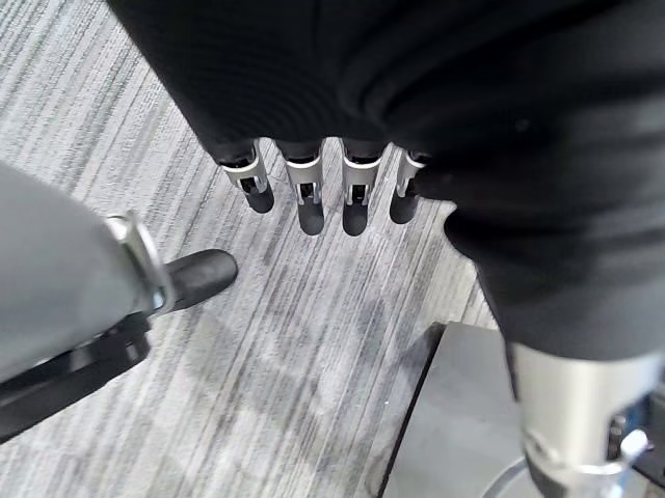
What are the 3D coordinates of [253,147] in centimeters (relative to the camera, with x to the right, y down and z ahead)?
(-3.3, -4.6, 12.4)

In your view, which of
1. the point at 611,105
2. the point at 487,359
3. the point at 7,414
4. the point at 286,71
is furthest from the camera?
the point at 487,359

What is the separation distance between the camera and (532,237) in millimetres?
58

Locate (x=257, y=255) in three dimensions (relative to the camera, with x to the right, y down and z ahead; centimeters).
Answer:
(-12.1, -1.7, 47.2)

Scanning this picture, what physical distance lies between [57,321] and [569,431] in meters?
0.199

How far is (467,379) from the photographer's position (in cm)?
47.0

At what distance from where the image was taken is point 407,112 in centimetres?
6.1

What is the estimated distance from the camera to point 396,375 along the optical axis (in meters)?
0.548

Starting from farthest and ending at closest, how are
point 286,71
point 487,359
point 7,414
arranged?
point 487,359
point 7,414
point 286,71

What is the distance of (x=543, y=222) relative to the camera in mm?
56

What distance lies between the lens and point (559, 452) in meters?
0.086

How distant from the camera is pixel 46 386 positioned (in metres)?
0.161

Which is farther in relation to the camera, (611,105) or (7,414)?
(7,414)

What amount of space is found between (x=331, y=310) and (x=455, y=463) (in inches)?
10.27

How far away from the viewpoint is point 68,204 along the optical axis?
16.4cm

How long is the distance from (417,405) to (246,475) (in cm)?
28.3

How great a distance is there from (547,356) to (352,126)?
0.069 m

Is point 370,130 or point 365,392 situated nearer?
point 370,130

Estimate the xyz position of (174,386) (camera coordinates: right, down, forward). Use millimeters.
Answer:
(-232, 166, 456)

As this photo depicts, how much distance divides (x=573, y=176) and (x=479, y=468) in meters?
0.449

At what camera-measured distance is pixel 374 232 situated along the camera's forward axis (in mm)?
514

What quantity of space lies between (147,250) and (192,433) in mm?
364

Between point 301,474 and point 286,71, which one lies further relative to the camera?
point 301,474
